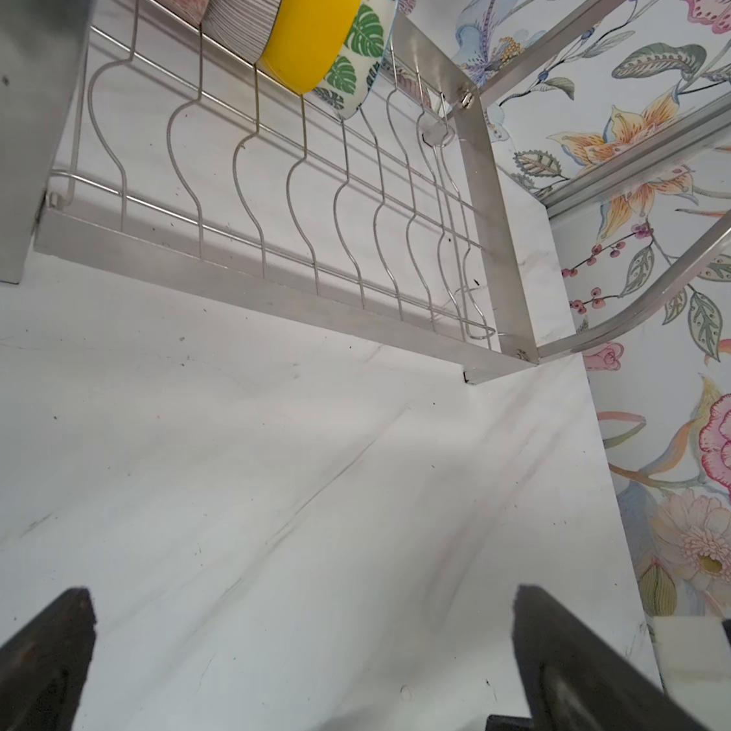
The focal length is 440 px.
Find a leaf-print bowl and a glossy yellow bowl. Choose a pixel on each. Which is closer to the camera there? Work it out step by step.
Leaf-print bowl: pixel (343, 89), depth: about 27.6 cm
Glossy yellow bowl: pixel (317, 13), depth: about 23.9 cm
Compare the depths: 23.9 < 27.6
Answer: glossy yellow bowl
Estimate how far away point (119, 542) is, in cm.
19.6
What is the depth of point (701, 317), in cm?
58.3
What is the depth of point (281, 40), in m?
0.250
